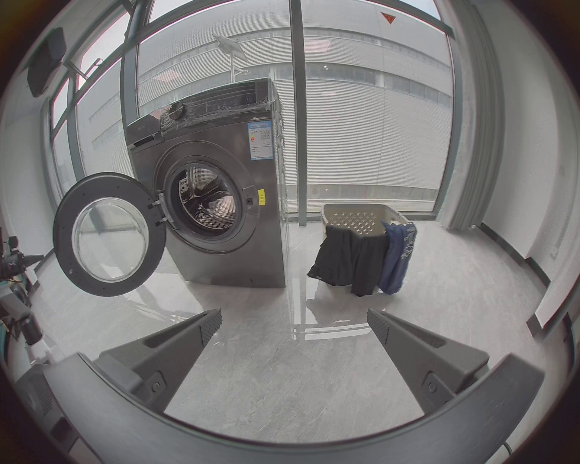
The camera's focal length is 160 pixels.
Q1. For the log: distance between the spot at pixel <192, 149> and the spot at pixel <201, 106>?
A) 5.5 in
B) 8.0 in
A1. A)

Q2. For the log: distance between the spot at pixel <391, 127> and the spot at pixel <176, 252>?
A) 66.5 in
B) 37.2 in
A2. A)

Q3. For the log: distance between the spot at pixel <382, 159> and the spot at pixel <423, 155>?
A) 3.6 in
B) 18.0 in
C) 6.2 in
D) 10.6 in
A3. B)

